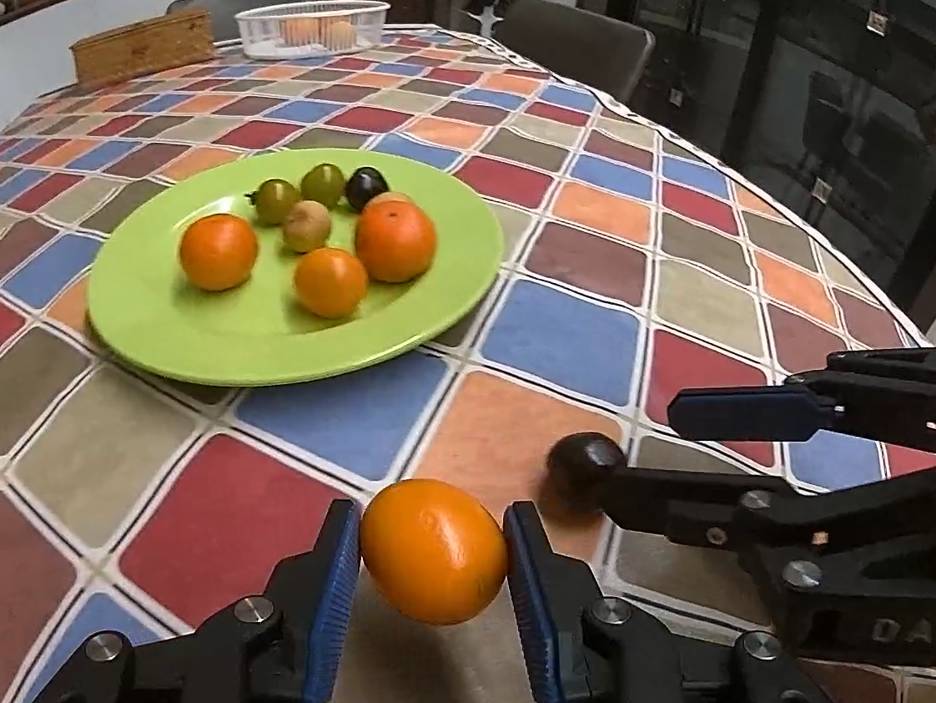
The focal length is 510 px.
Is the orange seen at [435, 553] wider than what fits between fingers that open to 0.7in? Return a boolean.
Answer:
True
Which side of the image would the green plate seen at [249, 335] move toward on its way to the orange seen at [435, 553], the left or the right?
Answer:
right
Looking at the orange seen at [435, 553], would the green plate seen at [249, 335] have to come closer to the camera or go farther from it to end up there?
Answer:
closer
So in this shot, is the orange seen at [435, 553] right or left of the wicker box seen at [170, 41]?
Answer:
right
which direction in depth does the orange seen at [435, 553] travel to get to the white basket seen at [295, 30]: farther from the camera or closer to it?
Answer:
farther
The orange seen at [435, 553] is where the wicker box seen at [170, 41] needs to go. Does it have to move closer to the camera or farther from the camera?
Answer:
closer
